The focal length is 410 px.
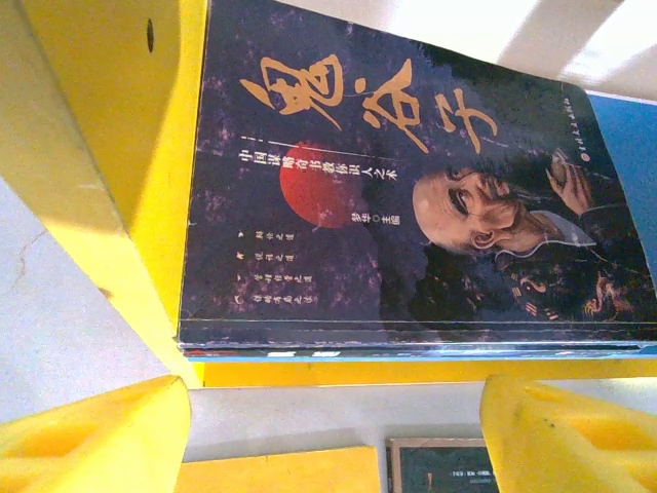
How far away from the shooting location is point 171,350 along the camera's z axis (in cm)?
15.7

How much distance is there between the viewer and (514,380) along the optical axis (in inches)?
3.36

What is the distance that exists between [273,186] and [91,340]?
0.220 m

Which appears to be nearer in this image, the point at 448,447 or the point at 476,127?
the point at 476,127

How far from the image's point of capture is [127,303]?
10.2 centimetres

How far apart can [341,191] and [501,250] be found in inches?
2.97

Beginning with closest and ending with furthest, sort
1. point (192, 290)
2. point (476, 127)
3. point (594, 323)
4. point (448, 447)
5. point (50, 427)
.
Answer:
point (50, 427)
point (192, 290)
point (594, 323)
point (476, 127)
point (448, 447)

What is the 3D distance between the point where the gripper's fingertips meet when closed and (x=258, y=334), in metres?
0.055

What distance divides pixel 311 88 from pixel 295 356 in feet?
0.381

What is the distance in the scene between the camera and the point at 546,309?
0.171 metres

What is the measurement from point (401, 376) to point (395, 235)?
0.632 ft

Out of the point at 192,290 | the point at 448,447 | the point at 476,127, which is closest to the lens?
the point at 192,290

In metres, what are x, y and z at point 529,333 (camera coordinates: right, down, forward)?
(0.083, 0.036, 0.166)

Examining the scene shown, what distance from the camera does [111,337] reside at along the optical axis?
294mm

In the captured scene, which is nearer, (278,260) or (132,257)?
(132,257)

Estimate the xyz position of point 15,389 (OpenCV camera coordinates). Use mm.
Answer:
(-210, 96, 267)

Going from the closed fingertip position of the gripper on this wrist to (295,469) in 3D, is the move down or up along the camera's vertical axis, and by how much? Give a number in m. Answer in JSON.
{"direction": "down", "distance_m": 0.117}

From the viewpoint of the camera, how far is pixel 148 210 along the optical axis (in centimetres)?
8.3

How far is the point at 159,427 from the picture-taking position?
80 millimetres

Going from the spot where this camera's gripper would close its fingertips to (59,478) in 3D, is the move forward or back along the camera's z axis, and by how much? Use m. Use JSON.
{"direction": "back", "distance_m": 0.039}

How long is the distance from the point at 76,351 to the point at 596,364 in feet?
1.427

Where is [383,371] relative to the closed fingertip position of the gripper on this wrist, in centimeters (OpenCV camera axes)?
(4.2, 6.5, 22.8)

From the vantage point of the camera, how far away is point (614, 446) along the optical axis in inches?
2.77

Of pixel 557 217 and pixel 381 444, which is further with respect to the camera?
pixel 381 444

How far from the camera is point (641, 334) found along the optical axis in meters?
0.178

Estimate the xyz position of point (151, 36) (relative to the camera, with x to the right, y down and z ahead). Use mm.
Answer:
(-35, -41, 78)
